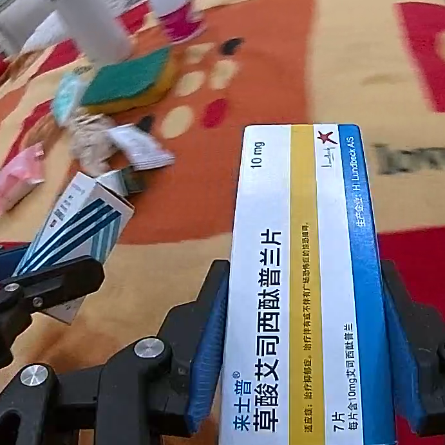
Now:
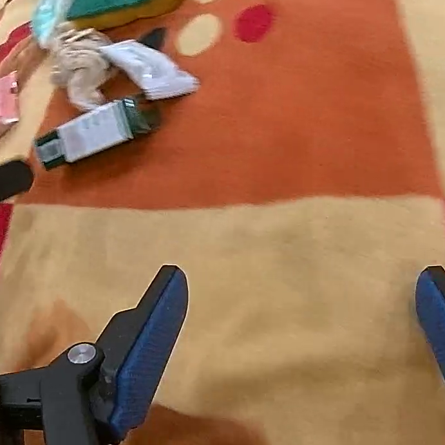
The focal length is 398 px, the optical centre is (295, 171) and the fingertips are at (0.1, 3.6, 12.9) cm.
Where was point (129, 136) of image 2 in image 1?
[125, 194]
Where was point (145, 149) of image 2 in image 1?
[135, 206]
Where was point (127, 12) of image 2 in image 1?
[126, 102]
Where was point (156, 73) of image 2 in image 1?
[143, 151]
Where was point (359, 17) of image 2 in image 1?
[286, 108]
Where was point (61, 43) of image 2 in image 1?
[76, 125]
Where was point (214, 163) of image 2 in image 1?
[180, 217]
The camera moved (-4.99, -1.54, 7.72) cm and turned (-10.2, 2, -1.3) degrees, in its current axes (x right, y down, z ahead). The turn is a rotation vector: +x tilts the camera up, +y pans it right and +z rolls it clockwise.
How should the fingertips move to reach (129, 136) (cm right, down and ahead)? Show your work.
Match in image 1: (125, 194)
Lens distortion: too large to triangulate
Depth by eye ≈ 18.7 cm
Right of the camera ≈ -8.4 cm
Down from the camera ≈ -1.8 cm
Offset = (right, down, depth) − fingertips = (-8.4, -1.8, 18.7) − (0.1, 3.6, 12.9) = (-8.5, -5.4, 5.8) cm
Between the fingers? no
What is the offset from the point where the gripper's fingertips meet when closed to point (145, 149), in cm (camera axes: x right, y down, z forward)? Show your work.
Match in image 1: (135, 206)
Lens distortion: too large to triangulate
Depth by eye ≈ 19.9 cm
Right of the camera ≈ -7.9 cm
Down from the camera ≈ -1.2 cm
Offset = (right, down, depth) − fingertips = (-7.9, -1.2, 19.9) − (0.1, 3.6, 12.9) = (-8.0, -4.8, 7.0) cm
Between the fingers? no
